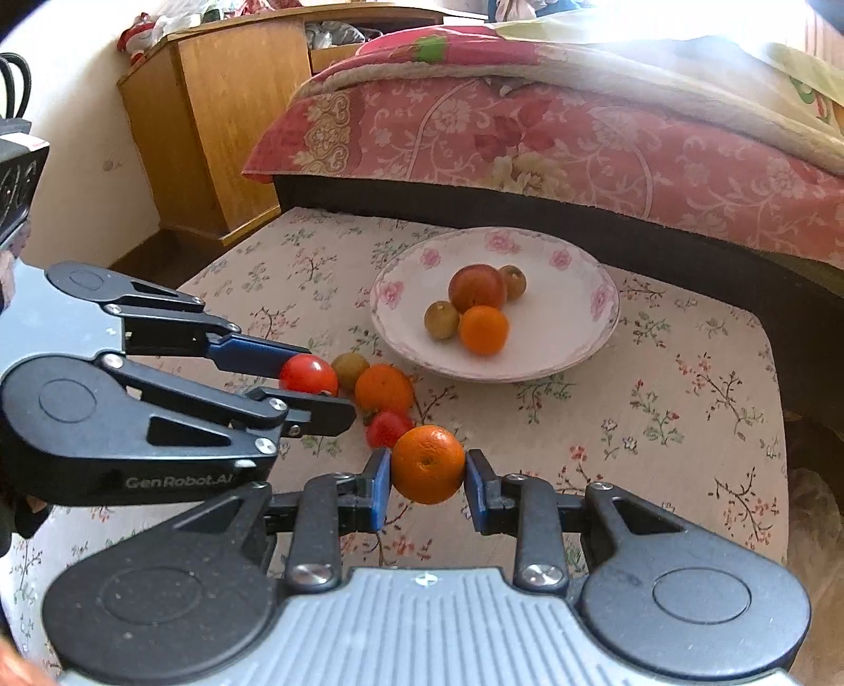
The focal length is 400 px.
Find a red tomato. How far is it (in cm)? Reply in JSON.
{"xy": [388, 428], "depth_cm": 21.5}
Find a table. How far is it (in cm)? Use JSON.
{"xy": [686, 401], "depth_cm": 22.2}
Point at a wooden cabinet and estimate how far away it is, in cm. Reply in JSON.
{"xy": [222, 121], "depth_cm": 64.9}
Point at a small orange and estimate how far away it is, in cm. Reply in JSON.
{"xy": [429, 465], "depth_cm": 13.4}
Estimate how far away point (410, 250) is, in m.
0.322
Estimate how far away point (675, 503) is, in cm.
17.8
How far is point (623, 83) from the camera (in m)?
0.240
